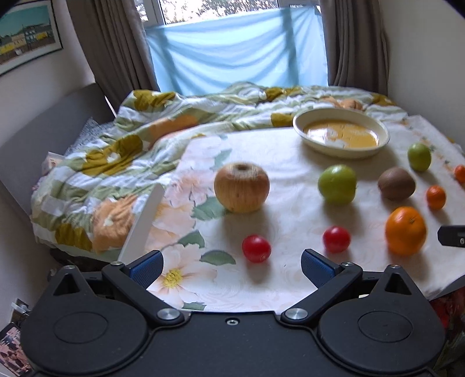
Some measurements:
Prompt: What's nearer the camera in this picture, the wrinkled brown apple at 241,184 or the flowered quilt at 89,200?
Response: the wrinkled brown apple

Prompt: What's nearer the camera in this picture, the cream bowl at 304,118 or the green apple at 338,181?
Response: the green apple

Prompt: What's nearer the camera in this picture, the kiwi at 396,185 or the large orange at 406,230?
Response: the large orange

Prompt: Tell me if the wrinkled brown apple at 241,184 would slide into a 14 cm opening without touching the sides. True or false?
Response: true

